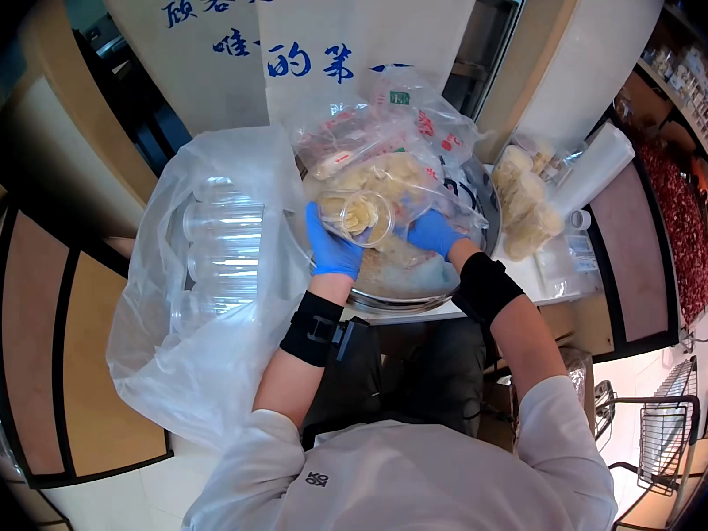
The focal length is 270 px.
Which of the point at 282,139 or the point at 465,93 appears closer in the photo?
the point at 282,139

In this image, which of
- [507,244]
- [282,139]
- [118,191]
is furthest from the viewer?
[118,191]

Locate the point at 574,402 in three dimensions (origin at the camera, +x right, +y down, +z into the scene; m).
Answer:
(0.243, 0.153, 0.196)

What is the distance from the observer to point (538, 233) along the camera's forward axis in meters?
0.454

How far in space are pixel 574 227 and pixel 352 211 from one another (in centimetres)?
64.4

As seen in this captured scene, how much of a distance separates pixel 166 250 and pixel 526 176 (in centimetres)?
70.5

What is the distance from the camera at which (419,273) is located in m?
0.523

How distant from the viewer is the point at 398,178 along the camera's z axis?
0.524 m

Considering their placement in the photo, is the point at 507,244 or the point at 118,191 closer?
the point at 507,244

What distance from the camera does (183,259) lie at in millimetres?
416

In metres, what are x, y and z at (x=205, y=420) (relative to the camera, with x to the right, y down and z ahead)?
(-0.182, 0.189, 0.255)

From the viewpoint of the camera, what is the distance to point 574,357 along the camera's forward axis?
1.748 ft

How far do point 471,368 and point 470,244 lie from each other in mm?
284

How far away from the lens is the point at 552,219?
43.2 centimetres

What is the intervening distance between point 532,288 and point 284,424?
565mm

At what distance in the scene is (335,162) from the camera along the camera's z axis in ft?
1.896

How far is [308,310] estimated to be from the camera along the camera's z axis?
15.38 inches

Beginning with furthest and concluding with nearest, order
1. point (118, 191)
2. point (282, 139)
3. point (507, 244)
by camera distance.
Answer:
point (118, 191), point (507, 244), point (282, 139)

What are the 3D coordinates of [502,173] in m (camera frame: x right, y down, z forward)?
(0.330, -0.204, 0.513)

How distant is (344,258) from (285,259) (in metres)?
0.116

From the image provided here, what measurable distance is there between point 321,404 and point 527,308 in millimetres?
412

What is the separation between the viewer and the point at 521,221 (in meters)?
0.503
